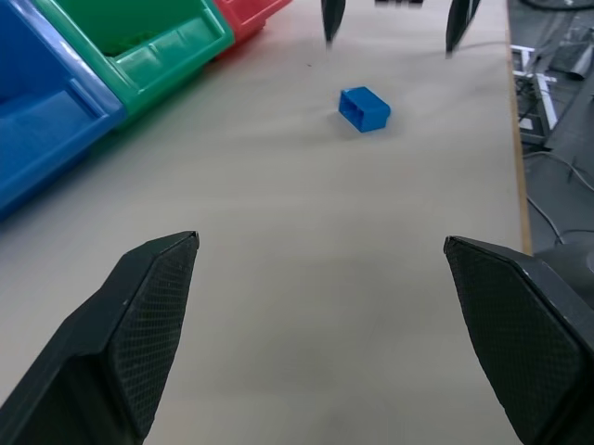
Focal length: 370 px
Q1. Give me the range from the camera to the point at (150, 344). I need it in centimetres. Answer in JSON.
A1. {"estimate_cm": 6.9}

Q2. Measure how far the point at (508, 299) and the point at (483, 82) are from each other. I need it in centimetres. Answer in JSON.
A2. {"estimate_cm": 27.5}

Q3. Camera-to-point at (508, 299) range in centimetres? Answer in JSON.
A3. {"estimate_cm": 7.3}

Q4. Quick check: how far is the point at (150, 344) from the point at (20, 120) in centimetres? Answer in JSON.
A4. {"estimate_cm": 14.6}

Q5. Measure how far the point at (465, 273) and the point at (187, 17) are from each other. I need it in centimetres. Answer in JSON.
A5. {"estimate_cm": 26.5}

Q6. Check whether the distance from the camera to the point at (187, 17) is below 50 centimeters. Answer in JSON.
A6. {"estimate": true}

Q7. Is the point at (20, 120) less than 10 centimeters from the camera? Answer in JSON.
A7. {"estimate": false}

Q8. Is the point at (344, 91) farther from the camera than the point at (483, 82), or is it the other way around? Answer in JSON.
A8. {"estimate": "point at (483, 82)"}

